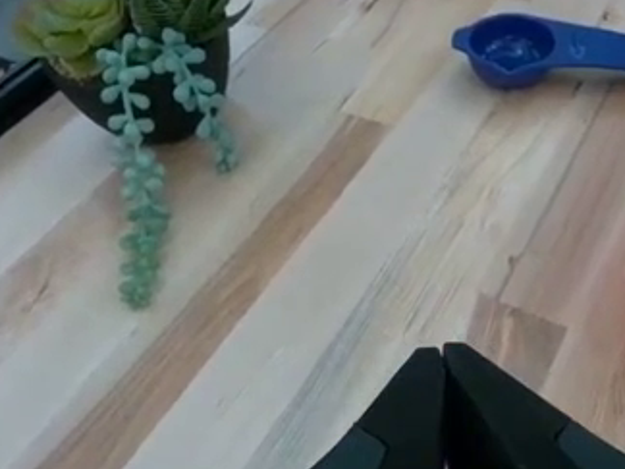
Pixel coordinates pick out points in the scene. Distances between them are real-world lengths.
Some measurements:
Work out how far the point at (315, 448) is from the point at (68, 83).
23.1 centimetres.
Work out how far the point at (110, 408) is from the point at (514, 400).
23.1 centimetres.
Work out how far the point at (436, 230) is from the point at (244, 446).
13.4 centimetres.
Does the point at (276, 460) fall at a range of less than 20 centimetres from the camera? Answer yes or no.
No.
